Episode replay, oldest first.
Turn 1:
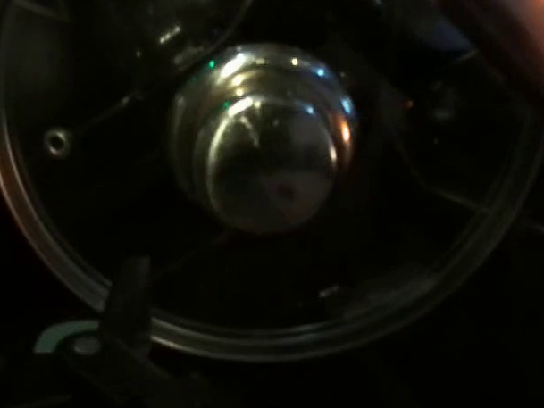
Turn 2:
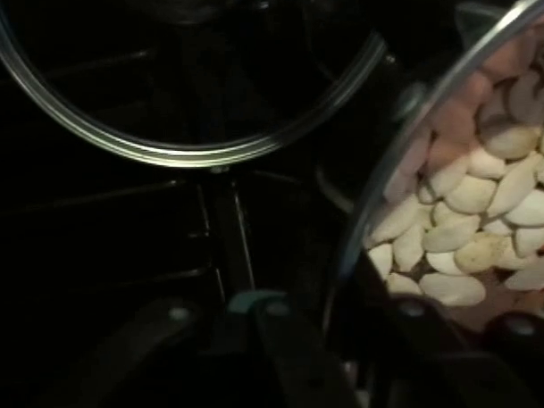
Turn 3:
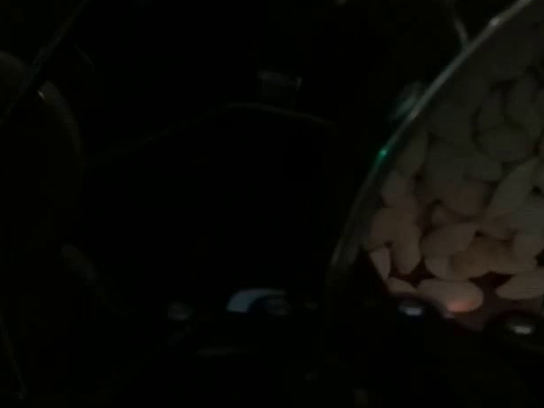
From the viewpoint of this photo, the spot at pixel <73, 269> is 247 mm away.
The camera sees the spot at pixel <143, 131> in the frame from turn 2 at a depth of 337 mm.
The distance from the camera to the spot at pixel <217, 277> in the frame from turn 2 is 372 mm.
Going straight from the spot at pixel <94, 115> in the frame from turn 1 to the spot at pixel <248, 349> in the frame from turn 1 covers 119 mm.
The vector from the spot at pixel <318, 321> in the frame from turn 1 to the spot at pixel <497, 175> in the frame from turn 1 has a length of 96 mm.
